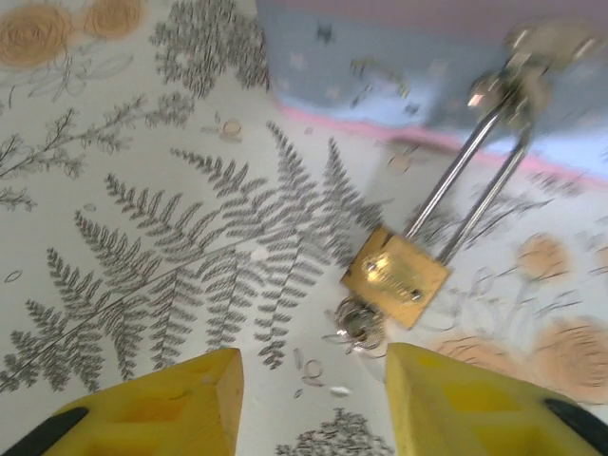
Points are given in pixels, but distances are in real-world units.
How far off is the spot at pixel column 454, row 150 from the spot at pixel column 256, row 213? About 8.6 centimetres.
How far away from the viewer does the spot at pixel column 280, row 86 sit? About 14.6 centimetres.
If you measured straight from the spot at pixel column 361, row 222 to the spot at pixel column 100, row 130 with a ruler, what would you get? About 12.2 centimetres.
